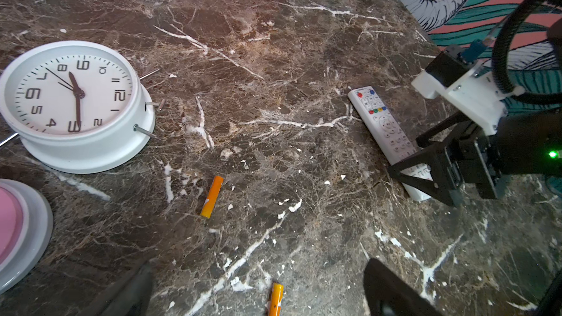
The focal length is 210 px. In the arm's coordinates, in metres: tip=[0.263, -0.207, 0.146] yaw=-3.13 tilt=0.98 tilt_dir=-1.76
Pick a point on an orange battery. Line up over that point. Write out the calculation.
Orange battery: pixel (215, 189)
Spot straight below the gripper: (214, 271)
Gap right in the image ≈ -0.007 m
Gap up in the image ≈ 0.072 m
Image right, in the arm's axes = (cos(yaw), sin(yaw)) = (cos(-3.13), sin(-3.13)) = (-1.000, -0.012)
Image up, in the arm's axes = (-sin(yaw), cos(yaw)) = (0.012, -1.000)
Move = gap right × image right + gap up × image up = -0.007 × (-1.000, -0.012) + 0.072 × (0.012, -1.000) = (0.008, -0.072) m
Target = tip + move = (0.263, -0.207) + (0.008, -0.072) = (0.271, -0.279) m
Distance to move = √(0.008² + (-0.072)²) = 0.072 m
Lined up already (within 0.02 m)? 0.072 ≥ 0.02, so no
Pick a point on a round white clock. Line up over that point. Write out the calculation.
Round white clock: pixel (72, 96)
Spot straight below the gripper: (214, 271)
Gap right in the image ≈ -0.144 m
Gap up in the image ≈ 0.129 m
Image right, in the arm's axes = (cos(yaw), sin(yaw)) = (cos(-3.13), sin(-3.13)) = (-1.000, -0.012)
Image up, in the arm's axes = (-sin(yaw), cos(yaw)) = (0.012, -1.000)
Move = gap right × image right + gap up × image up = -0.144 × (-1.000, -0.012) + 0.129 × (0.012, -1.000) = (0.146, -0.127) m
Target = tip + move = (0.263, -0.207) + (0.146, -0.127) = (0.409, -0.334) m
Distance to move = √(0.146² + (-0.127)²) = 0.194 m
Lined up already (within 0.02 m)? 0.194 ≥ 0.02, so no
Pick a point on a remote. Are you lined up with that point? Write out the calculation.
Remote: pixel (382, 126)
Spot straight below the gripper: (214, 271)
Gap right in the image ≈ 0.240 m
Gap up in the image ≈ 0.184 m
Image right, in the arm's axes = (cos(yaw), sin(yaw)) = (cos(-3.13), sin(-3.13)) = (-1.000, -0.012)
Image up, in the arm's axes = (-sin(yaw), cos(yaw)) = (0.012, -1.000)
Move = gap right × image right + gap up × image up = 0.240 × (-1.000, -0.012) + 0.184 × (0.012, -1.000) = (-0.238, -0.187) m
Target = tip + move = (0.263, -0.207) + (-0.238, -0.187) = (0.025, -0.394) m
Distance to move = √((-0.238)² + (-0.187)²) = 0.303 m
Lined up (within 0.02 m)? 0.303 ≥ 0.02, so no
